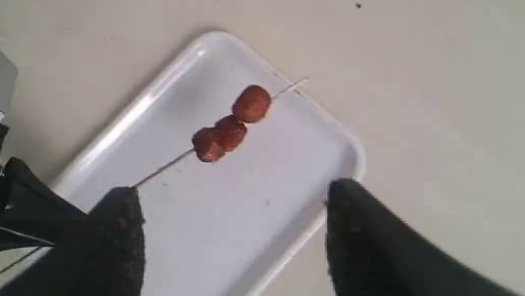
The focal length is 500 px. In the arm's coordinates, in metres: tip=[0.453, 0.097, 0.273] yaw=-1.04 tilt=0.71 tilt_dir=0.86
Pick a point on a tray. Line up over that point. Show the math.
Tray: at (229, 220)
Where the gripper would land: (320, 237)
Offset right in the picture ≈ -0.073 m
Offset up in the picture ≈ 0.012 m
Picture right, in the arm's axes = (cos(yaw), sin(yaw)) = (cos(-1.04), sin(-1.04)) = (0.506, -0.862)
Picture up, in the arm's axes = (-sin(yaw), cos(yaw)) = (0.862, 0.506)
Move = offset right · picture right + offset up · picture up = -0.073 · (0.506, -0.862) + 0.012 · (0.862, 0.506) = (-0.027, 0.069) m
Goal = tip + move = (0.453, 0.097) + (-0.027, 0.069) = (0.426, 0.166) m
Distance to move = √((-0.027)² + 0.069²) = 0.074 m
Lined up before moving (within 0.02 m)? 0.074 ≥ 0.02, so no
